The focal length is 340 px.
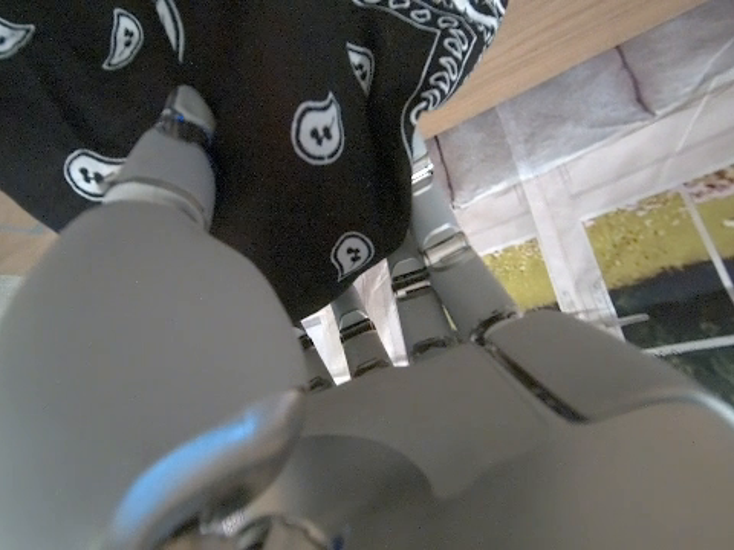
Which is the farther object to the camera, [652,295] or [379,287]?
[379,287]

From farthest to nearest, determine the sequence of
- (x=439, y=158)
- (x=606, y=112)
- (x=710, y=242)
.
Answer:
(x=439, y=158), (x=606, y=112), (x=710, y=242)

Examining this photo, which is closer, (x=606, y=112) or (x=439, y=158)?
(x=606, y=112)

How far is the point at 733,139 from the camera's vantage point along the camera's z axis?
0.320 m

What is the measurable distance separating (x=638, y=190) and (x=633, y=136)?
0.048m

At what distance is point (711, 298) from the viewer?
1.010 ft

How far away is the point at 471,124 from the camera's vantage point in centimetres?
43.6

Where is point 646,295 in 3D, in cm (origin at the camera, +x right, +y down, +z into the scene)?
(24.6, 1.8, 33.5)

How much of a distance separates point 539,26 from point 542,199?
5.83 inches

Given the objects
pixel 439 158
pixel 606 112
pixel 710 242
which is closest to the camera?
pixel 710 242

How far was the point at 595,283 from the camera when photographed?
360 millimetres

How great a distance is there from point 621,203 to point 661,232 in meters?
0.040

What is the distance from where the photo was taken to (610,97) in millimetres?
371

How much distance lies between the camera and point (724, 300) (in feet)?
0.997

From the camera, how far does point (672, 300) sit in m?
0.323

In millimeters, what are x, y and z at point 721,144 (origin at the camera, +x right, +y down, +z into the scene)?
(292, -100, 323)

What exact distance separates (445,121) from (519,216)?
0.135 meters

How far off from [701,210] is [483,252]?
17.4cm

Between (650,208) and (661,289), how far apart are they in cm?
6.9

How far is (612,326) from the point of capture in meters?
0.345

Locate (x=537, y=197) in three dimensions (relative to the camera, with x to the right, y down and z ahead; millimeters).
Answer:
(181, -76, 394)

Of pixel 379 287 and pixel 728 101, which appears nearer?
pixel 728 101

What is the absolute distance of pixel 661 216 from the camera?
0.337 m
